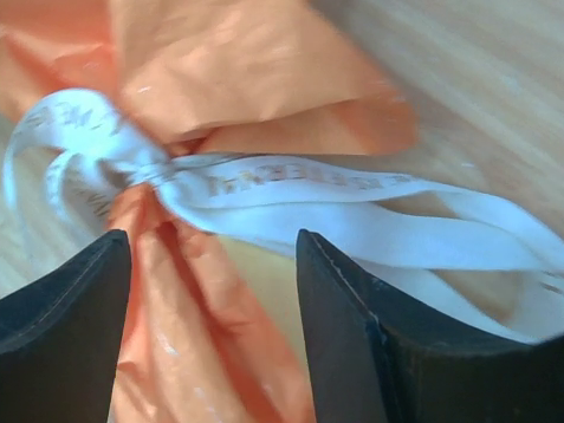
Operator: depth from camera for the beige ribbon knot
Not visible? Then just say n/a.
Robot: Depth: 191 millimeters.
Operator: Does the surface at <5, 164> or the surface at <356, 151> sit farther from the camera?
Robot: The surface at <5, 164> is further away.
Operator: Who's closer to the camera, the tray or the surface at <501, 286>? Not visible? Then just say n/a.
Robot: n/a
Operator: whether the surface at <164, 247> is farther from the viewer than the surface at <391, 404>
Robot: Yes.
